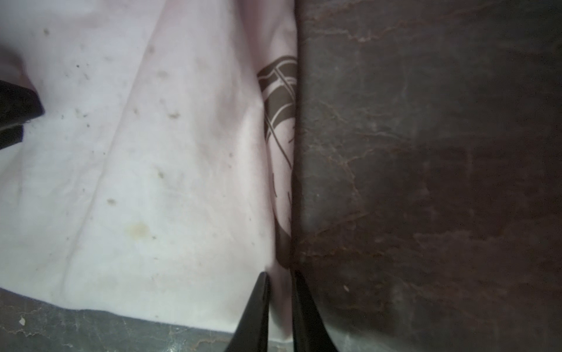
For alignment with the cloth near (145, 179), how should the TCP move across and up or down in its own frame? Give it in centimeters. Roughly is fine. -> 6 centimeters left, 4 centimeters up
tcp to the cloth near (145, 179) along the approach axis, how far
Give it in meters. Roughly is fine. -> Approximately 0.02 meters
